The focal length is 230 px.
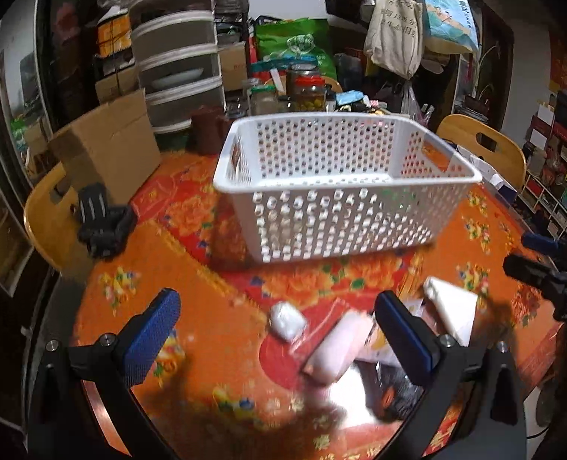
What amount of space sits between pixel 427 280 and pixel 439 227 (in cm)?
7.4

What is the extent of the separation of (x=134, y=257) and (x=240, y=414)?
265 millimetres

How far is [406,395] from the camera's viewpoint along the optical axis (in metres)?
0.13

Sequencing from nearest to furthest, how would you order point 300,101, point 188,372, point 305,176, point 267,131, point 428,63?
point 188,372, point 267,131, point 305,176, point 300,101, point 428,63

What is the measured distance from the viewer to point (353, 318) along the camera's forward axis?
0.20m

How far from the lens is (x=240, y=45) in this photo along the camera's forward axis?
0.73 meters

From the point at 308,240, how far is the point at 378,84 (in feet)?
3.74

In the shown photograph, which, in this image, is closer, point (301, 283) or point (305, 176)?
point (301, 283)

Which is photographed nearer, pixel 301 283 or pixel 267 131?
pixel 301 283

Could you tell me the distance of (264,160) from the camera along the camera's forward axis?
0.37 meters

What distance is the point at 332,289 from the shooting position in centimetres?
25.4

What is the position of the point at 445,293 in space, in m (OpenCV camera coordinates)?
(0.186, 0.073, 0.208)

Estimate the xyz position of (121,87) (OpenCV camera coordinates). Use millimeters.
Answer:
(-718, -632, 676)

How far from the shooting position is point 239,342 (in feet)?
0.70

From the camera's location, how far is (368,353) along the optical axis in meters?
0.17

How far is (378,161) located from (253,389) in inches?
15.95

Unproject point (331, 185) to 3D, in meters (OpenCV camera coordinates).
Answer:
(0.039, -0.037, 0.182)

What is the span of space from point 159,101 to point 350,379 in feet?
2.17

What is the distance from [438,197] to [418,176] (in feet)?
0.50

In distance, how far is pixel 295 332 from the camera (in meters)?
0.20

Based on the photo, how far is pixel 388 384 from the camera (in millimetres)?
142

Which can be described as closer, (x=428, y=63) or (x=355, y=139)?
(x=355, y=139)

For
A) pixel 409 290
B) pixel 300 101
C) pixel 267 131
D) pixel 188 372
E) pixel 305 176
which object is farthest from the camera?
pixel 300 101
